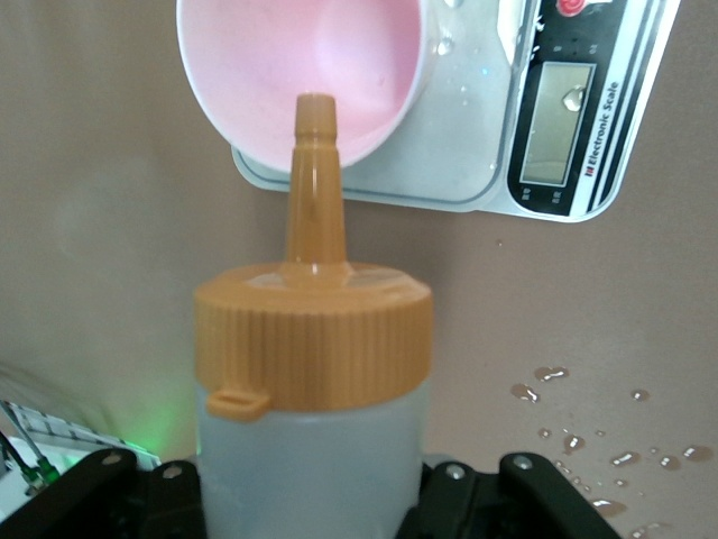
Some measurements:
Question: what depth is the translucent squeeze bottle near 314,438 at
1) 0.052 m
2) 0.077 m
3) 0.115 m
Answer: 2) 0.077 m

Question: How distant is the orange nozzle near 314,167 from the spot at pixel 693,267?
1) 0.144 m
2) 0.097 m
3) 0.213 m
Answer: 3) 0.213 m

Question: How far away does the spot at pixel 252,30 sit from the point where this was shot?
1) 0.099 m
2) 0.150 m
Answer: 2) 0.150 m

Question: Work out how far the spot at pixel 544,346 is from the translucent squeeze bottle near 314,438.
1) 0.334 m
2) 0.233 m
3) 0.113 m
4) 0.162 m
Answer: 2) 0.233 m

Question: From the camera's point of view, is the orange nozzle near 314,167 or the spot at pixel 494,172 farther away?
1) the spot at pixel 494,172
2) the orange nozzle near 314,167
Answer: 1) the spot at pixel 494,172

Question: distance from camera to the spot at pixel 318,78?
1) 0.196 m
2) 0.097 m
3) 0.138 m
Answer: 1) 0.196 m

Question: Answer this for the image: the spot at pixel 544,346 closer to the camera than the spot at pixel 76,492?
1) Yes
2) No
Answer: 2) No

